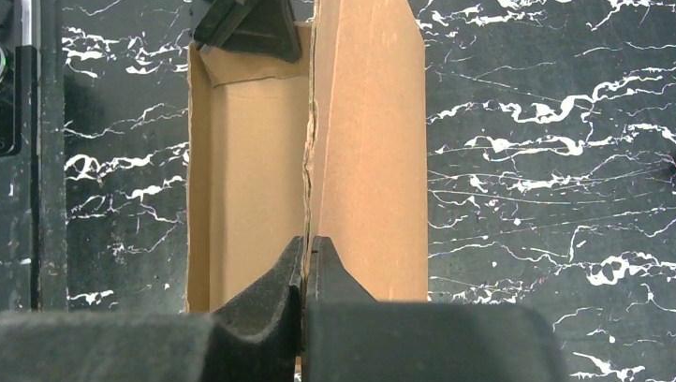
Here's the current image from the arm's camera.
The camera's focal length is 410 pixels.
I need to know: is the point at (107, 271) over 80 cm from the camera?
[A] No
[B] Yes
[A]
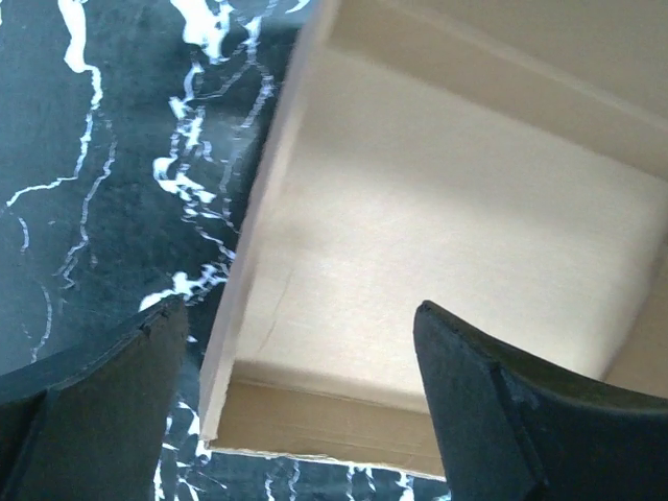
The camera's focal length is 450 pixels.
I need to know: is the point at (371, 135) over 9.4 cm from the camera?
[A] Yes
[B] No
[A]
